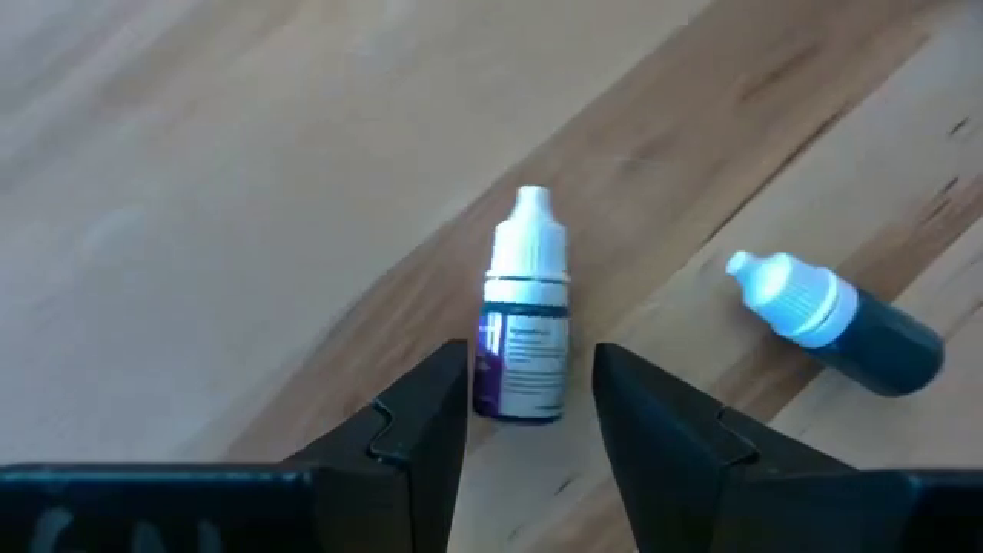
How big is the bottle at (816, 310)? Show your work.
Physical size: about 5.0 cm
Opposite edges: (730, 261), (933, 377)
Size in the image = sqrt((933 - 730)^2 + (377 - 261)^2) = 234 px
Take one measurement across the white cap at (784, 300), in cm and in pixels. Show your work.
Physical size: about 1.6 cm
Opposite edges: (772, 327), (803, 263)
Size in the image = sqrt((803 - 772)^2 + (327 - 263)^2) = 71 px
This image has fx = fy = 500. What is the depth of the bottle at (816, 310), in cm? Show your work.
Distance from the camera = focal length * physical size / size in the image = 500 * 5.0 / 234 = 10.7 cm
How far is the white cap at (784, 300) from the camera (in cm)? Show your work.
Distance from the camera = focal length * physical size / size in the image = 500 * 1.6 / 71 = 11.3 cm
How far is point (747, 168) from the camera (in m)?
0.123
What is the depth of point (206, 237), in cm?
10.9
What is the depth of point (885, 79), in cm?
12.8
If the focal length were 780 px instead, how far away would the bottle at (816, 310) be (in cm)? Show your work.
Distance from the camera = focal length * physical size / size in the image = 780 * 5.0 / 234 = 16.7 cm
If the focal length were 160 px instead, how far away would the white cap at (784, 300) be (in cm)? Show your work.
Distance from the camera = focal length * physical size / size in the image = 160 * 1.6 / 71 = 3.6 cm
